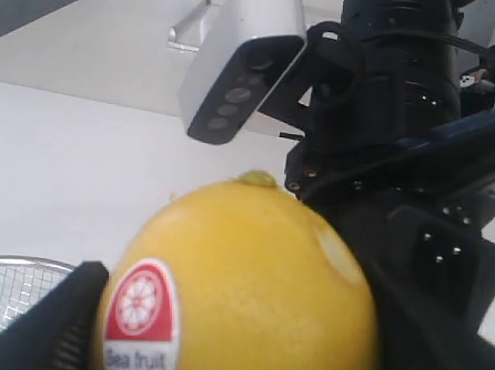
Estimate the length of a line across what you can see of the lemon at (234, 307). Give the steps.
Real size ≈ 4.9 cm
Opposite edges: (99, 307), (373, 307)
Apparent size = 373 - 99 = 274 px
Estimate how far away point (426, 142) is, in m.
0.20
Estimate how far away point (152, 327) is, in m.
0.08
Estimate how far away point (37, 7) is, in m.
1.56
